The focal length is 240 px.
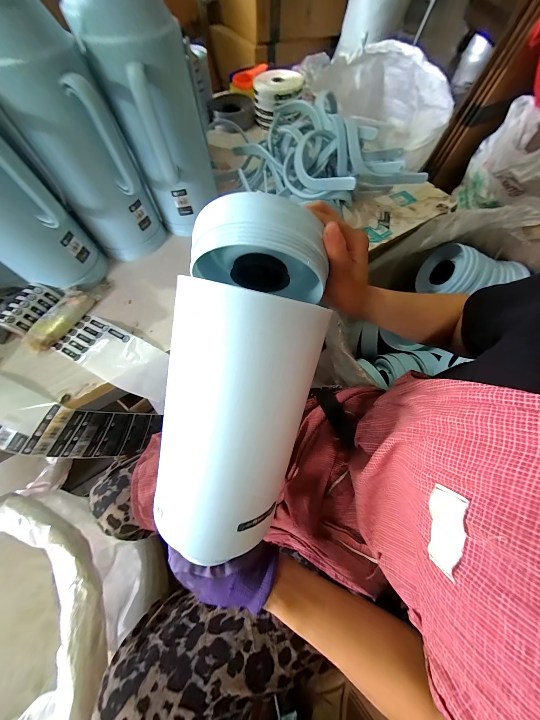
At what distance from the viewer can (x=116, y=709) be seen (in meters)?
0.277

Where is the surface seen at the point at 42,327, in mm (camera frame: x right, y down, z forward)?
(-439, -62, 457)

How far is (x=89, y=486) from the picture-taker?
0.773m

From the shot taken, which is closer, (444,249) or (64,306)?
(64,306)

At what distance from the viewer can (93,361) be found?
17.70 inches

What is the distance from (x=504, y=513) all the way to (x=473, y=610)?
0.221 ft

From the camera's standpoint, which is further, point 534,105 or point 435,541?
point 534,105

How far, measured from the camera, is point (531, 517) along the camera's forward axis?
14.0 centimetres

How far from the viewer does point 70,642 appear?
1.118 feet

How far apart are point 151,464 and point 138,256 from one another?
0.470 meters

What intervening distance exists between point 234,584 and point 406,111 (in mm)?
1228

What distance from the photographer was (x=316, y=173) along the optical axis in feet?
1.931

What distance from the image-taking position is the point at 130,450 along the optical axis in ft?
1.808

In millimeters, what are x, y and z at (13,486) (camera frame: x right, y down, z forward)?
(-885, 435, 816)

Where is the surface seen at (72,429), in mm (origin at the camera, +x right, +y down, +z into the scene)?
(-367, 129, 439)

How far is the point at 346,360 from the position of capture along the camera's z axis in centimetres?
60.3

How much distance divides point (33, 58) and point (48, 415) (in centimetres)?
50.5

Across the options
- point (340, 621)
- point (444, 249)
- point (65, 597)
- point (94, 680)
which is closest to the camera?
point (340, 621)

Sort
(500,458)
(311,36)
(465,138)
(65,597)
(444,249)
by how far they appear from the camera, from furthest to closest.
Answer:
(311,36)
(465,138)
(444,249)
(65,597)
(500,458)

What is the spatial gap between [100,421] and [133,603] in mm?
335

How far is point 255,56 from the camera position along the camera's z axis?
156.5 centimetres

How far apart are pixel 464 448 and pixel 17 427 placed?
61.7 cm
